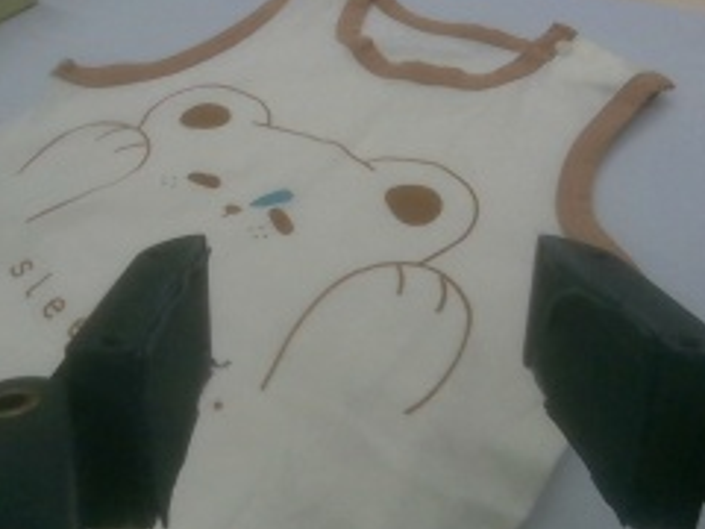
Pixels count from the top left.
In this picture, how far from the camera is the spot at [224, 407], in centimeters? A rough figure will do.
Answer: 18 cm
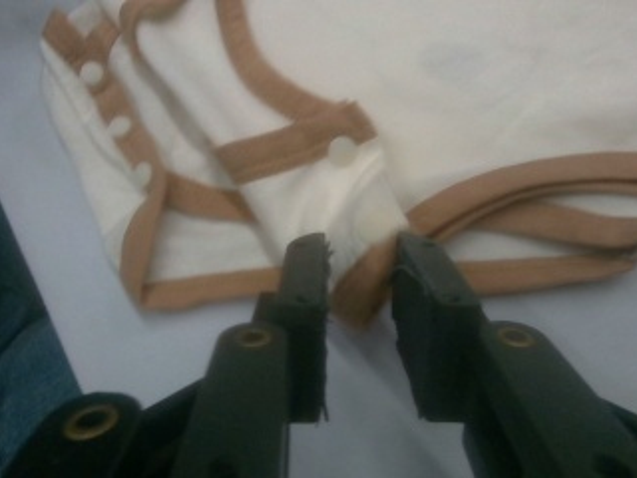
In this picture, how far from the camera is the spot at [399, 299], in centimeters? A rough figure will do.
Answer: 9 cm
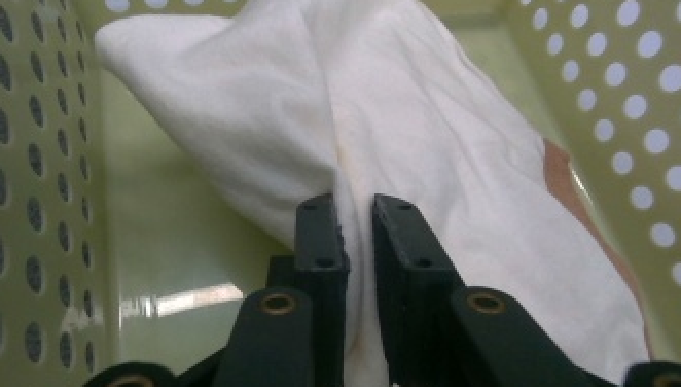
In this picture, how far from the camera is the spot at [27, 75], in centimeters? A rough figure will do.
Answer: 11 cm
